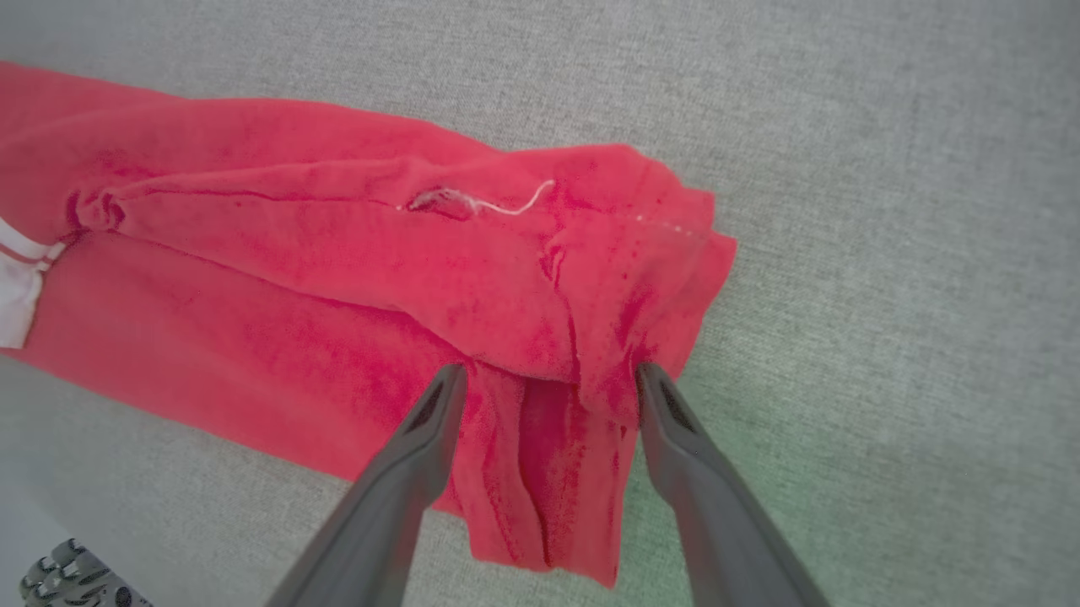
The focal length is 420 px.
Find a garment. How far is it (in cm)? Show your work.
Position in the image: (321, 249)
Edges: (303, 464), (376, 114)
Span in the image = √((376 − 303)² + (464 − 114)²) = 358 px
Actual span ≈ 12.6 cm
Depth = focal length × actual span / span in the image = 420 × 12.6 / 358 = 14.8 cm
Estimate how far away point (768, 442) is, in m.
0.114
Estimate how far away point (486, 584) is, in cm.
12.7
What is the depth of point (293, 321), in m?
0.149
